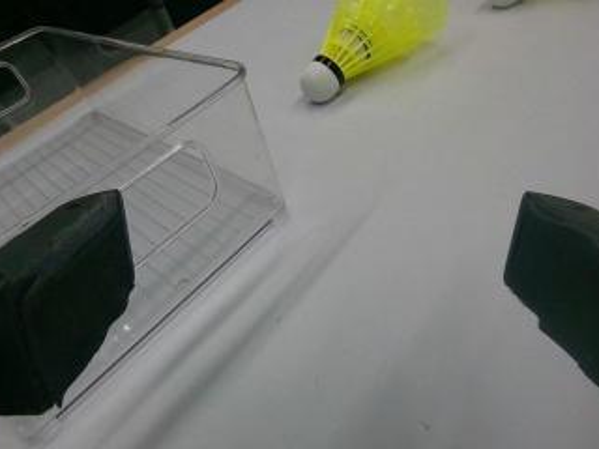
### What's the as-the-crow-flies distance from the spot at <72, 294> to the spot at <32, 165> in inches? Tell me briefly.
They're about 12.0in apart.

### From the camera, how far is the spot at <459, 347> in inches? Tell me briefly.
5.7in or so.

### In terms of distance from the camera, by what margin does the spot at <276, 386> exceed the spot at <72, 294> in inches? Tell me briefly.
Around 3.1in, I think.

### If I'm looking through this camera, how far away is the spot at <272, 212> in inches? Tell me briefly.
Depth: 8.2in.

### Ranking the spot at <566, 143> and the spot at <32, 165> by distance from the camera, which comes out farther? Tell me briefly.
Probably the spot at <32, 165>.

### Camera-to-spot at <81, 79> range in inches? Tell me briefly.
About 12.5in from the camera.

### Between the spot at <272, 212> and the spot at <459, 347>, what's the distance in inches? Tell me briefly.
Roughly 4.2in in a straight line.

